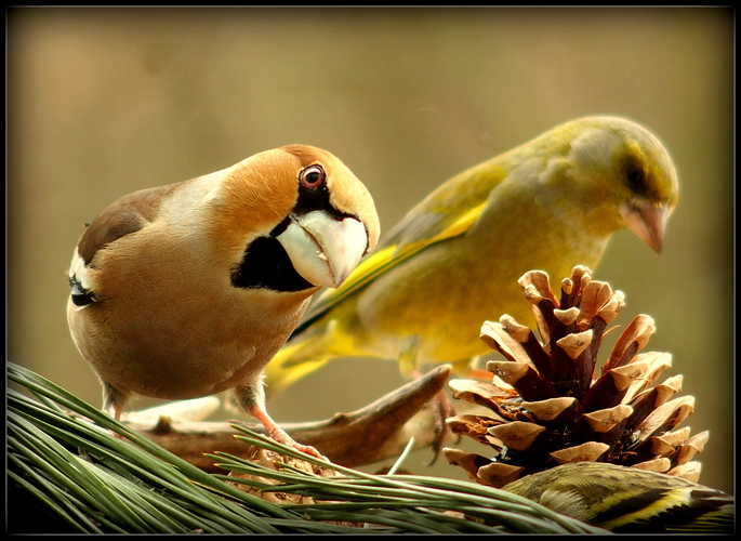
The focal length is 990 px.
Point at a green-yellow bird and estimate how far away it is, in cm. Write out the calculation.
Position in the image: (487, 247)
Edges: (266, 380), (662, 146)
Apparent size = √((662 - 266)² + (380 - 146)²) = 460 px
Actual size ≈ 15.5 cm
Distance from the camera = focal length · actual size / apparent size = 990 · 15.5 / 460 = 33.4 cm
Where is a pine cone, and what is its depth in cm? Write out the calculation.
Position in the image: (573, 392)
Edges: (452, 381), (692, 405)
Apparent size = √((692 - 452)² + (405 - 381)²) = 241 px
Actual size ≈ 5.7 cm
Distance from the camera = focal length · actual size / apparent size = 990 · 5.7 / 241 = 23.4 cm
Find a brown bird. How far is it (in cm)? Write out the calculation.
Position in the image: (214, 275)
Edges: (87, 359), (359, 182)
Apparent size = √((359 - 87)² + (359 - 182)²) = 325 px
Actual size ≈ 8.5 cm
Distance from the camera = focal length · actual size / apparent size = 990 · 8.5 / 325 = 25.9 cm
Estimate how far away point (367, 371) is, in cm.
38.4
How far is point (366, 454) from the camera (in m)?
0.32
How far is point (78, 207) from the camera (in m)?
0.29
